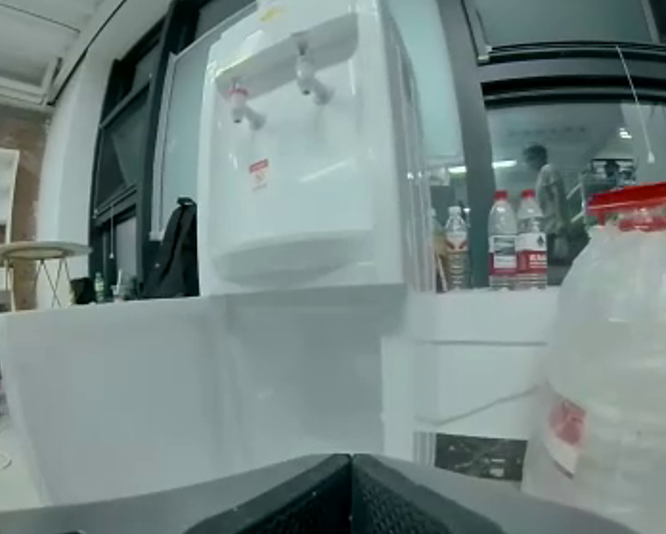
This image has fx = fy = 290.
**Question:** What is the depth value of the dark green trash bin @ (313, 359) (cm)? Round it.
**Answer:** I can't tell, because I don't see any dark green trash bin.

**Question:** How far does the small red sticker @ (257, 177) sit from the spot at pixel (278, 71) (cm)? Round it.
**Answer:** ~16 cm

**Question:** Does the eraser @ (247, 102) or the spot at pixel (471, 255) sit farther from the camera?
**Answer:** I don't see an eraser.

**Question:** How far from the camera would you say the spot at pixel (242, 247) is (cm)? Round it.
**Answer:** ~33 cm

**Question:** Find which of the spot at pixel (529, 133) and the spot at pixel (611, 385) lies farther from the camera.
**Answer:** the spot at pixel (529, 133)

